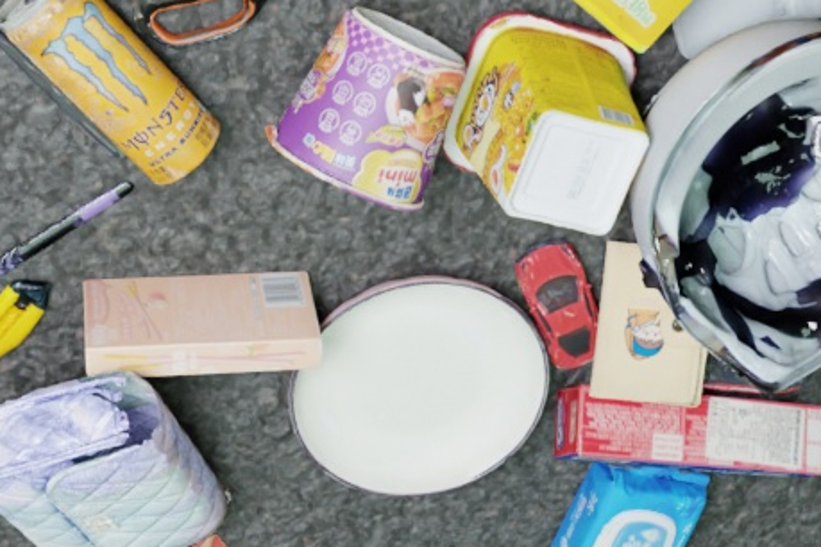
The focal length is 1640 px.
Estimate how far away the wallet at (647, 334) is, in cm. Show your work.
Edge pixels: (634, 243), (634, 403)
Actual size ≈ 11.5 cm
Apparent size = 403 − 243 = 160 px
Distance = focal length × actual size ÷ apparent size = 1640 × 11.5 ÷ 160 = 117.9 cm
